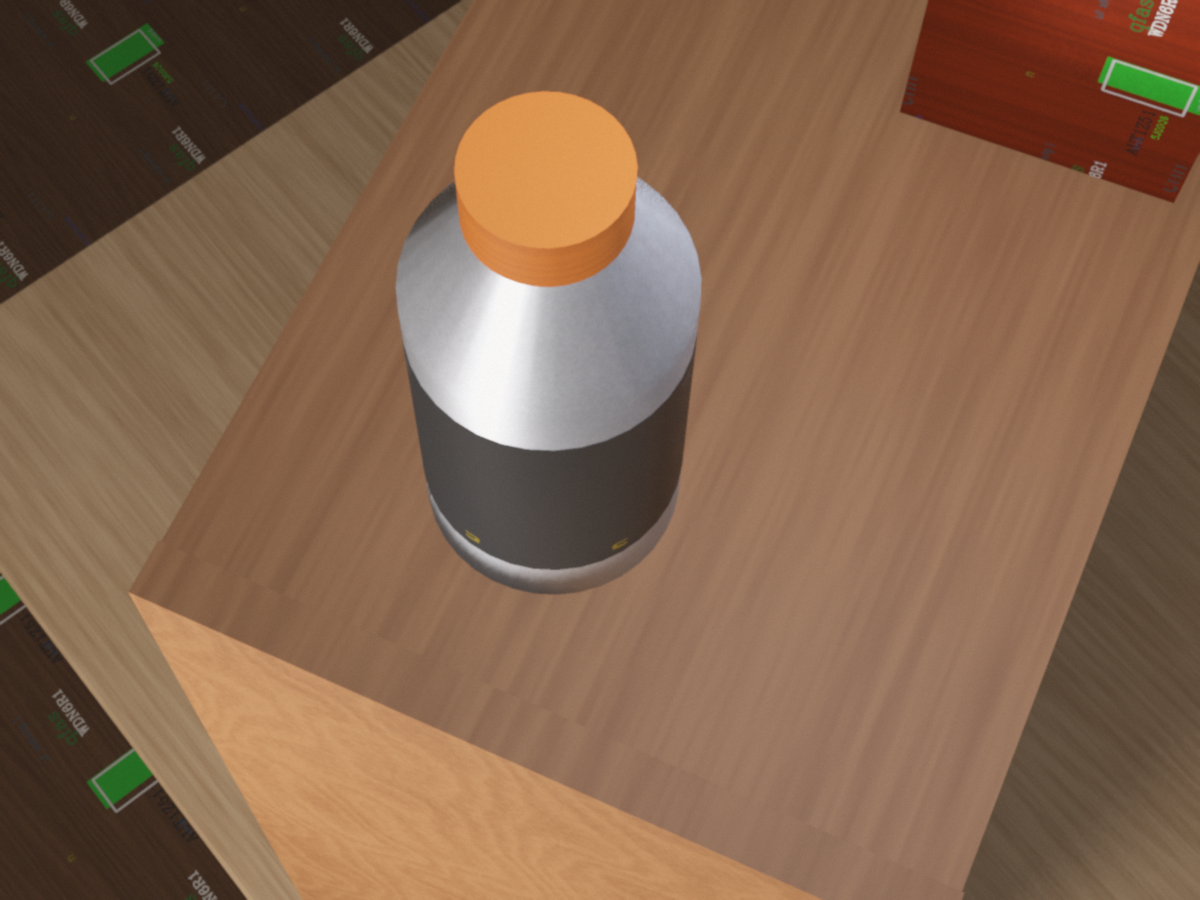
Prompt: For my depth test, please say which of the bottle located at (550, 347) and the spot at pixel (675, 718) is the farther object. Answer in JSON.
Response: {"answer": "spot at pixel (675, 718)"}

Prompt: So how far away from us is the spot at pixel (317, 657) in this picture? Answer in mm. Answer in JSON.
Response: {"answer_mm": 437}

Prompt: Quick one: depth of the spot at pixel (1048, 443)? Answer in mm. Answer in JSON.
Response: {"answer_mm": 460}

